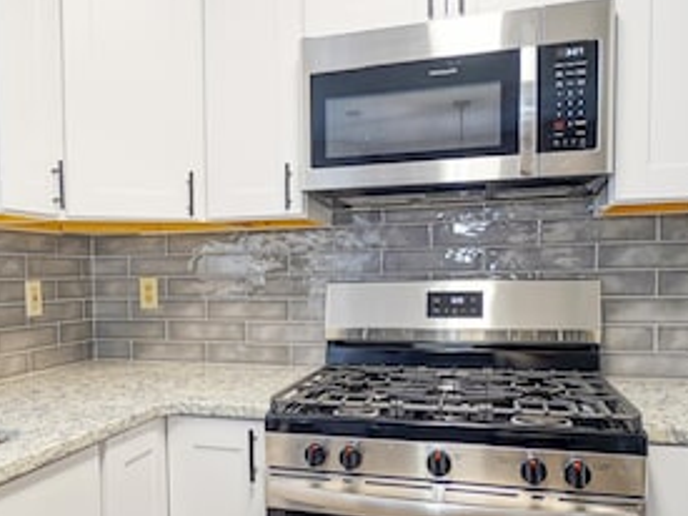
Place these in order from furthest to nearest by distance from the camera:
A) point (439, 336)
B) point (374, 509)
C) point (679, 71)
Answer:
point (439, 336) → point (679, 71) → point (374, 509)

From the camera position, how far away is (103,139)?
1782 mm

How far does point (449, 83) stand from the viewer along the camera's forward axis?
5.66ft

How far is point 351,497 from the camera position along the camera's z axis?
141 cm

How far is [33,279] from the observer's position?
6.72ft

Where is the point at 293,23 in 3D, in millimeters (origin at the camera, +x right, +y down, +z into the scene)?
(-156, -643, 1866)

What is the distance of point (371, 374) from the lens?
191cm

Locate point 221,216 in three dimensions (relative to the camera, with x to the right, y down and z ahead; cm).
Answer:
(-38, -11, 190)

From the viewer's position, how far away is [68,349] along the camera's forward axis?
2.20 meters

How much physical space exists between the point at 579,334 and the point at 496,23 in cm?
88

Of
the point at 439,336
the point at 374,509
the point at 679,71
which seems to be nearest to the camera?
the point at 374,509

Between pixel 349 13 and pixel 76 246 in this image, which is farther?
pixel 76 246

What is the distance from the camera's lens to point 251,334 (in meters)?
2.19

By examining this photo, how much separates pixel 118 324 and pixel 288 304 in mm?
684

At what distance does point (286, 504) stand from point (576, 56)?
4.14 ft

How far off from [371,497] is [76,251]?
1469mm

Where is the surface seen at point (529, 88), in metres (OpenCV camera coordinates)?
(0.43, -0.40, 1.67)

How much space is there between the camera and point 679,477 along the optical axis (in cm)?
139

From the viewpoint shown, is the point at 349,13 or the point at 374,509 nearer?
the point at 374,509

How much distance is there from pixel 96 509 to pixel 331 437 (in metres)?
0.55

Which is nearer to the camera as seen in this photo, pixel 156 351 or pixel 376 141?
pixel 376 141

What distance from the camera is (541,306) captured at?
77.0 inches

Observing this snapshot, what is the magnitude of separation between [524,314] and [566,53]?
0.71 m
